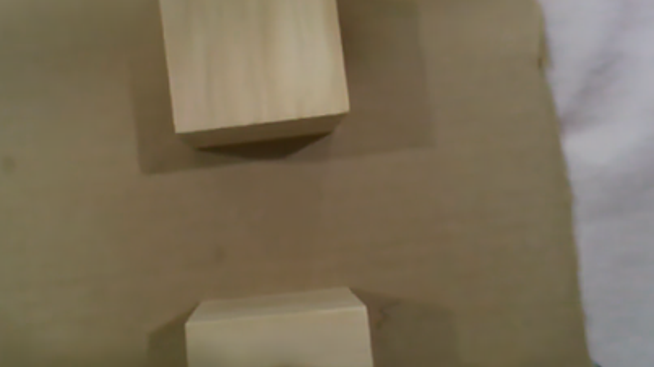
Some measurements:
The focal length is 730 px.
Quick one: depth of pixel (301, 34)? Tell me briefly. I'd estimate 0.245 m.
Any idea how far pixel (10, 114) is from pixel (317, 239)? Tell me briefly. roughly 0.137 m
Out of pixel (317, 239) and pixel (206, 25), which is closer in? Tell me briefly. The closer one is pixel (206, 25).
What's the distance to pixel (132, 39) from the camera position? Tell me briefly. Estimated at 0.300 m.
